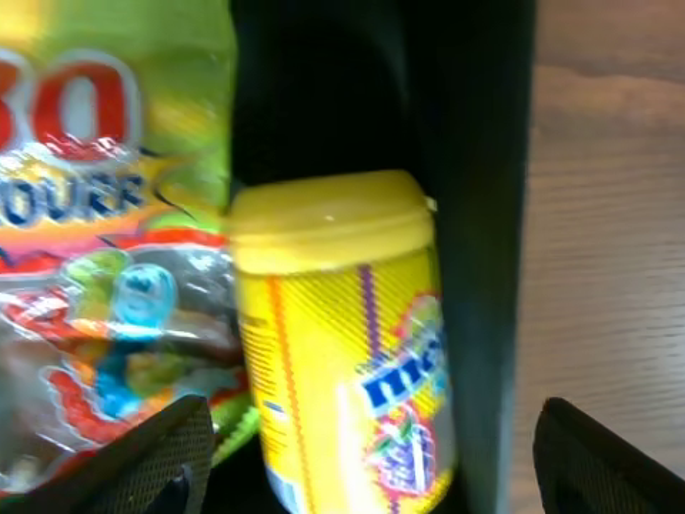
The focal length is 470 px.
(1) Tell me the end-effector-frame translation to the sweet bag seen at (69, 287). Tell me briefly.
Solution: Go 3.3 inches to the left, 0.3 inches up and 1.7 inches forward.
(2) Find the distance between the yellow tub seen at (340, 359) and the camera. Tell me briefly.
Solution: Looks like 4.5 inches.
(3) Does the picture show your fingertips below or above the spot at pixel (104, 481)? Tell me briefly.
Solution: The fingertips appear above the spot at pixel (104, 481) in the picture.
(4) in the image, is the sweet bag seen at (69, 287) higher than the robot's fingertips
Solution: Yes.
